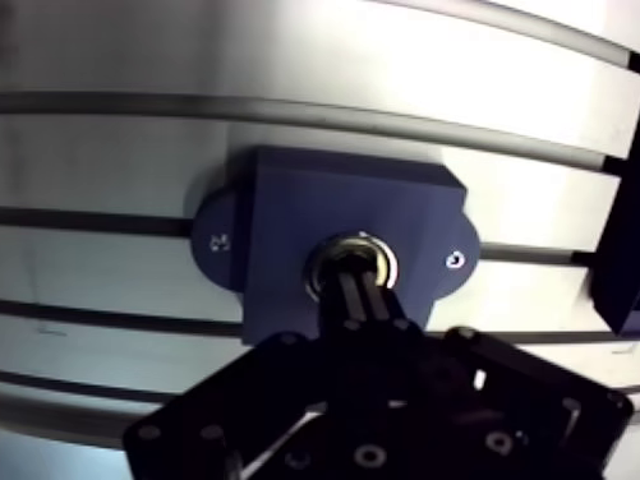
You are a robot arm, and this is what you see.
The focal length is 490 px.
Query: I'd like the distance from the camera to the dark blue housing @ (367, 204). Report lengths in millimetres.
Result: 167 mm
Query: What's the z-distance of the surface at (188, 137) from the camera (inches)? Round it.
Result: 7 in
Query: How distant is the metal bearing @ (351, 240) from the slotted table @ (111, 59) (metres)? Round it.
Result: 0.11 m
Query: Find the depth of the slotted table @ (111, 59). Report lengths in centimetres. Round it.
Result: 15 cm
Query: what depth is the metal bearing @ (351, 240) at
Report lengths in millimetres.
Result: 172 mm
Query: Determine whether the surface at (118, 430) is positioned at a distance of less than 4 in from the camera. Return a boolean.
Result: false
